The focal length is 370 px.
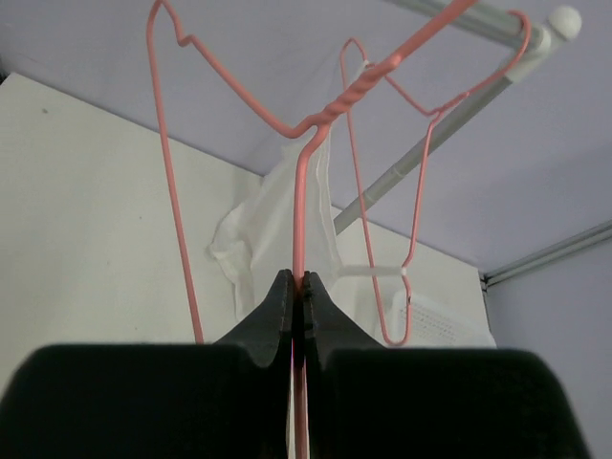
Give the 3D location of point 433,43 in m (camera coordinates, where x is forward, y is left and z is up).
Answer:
(0.514, -0.176, 0.264)

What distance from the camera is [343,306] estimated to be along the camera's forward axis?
73.1cm

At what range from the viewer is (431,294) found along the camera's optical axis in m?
0.880

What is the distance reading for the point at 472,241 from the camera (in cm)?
92.3

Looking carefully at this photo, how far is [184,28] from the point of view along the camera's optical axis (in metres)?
0.528

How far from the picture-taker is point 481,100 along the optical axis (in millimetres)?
369

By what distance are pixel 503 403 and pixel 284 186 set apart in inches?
21.71

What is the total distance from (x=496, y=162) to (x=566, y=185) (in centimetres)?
16.7

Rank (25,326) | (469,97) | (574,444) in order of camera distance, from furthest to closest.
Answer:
(25,326)
(469,97)
(574,444)

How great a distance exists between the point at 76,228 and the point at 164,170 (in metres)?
0.180

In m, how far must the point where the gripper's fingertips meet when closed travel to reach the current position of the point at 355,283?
0.639

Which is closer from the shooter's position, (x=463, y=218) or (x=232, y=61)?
(x=232, y=61)

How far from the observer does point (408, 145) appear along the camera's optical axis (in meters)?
0.676

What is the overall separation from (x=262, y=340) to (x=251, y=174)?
0.712 metres

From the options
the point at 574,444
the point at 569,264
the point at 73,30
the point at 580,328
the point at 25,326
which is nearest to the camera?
the point at 574,444

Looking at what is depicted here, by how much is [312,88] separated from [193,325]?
16.35 inches

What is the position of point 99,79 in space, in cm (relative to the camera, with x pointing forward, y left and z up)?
(61.4, 34.5, 25.5)

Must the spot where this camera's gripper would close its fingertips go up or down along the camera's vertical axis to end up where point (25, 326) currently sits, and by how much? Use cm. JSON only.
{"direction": "down", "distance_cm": 9.9}

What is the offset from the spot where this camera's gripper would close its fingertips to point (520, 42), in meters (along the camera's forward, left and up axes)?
(0.144, -0.172, 0.171)

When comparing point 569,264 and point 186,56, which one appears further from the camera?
point 569,264

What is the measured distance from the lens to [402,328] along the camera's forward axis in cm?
74.4

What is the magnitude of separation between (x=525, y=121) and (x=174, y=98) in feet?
1.933

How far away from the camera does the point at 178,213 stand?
0.629 meters

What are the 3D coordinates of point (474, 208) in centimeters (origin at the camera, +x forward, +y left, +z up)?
(81.5, -36.7, 5.3)

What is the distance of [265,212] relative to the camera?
2.006 feet

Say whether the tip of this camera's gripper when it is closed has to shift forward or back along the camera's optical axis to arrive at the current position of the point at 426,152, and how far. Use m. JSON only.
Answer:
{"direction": "forward", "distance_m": 0.275}

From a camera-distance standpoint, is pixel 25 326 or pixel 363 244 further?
pixel 363 244
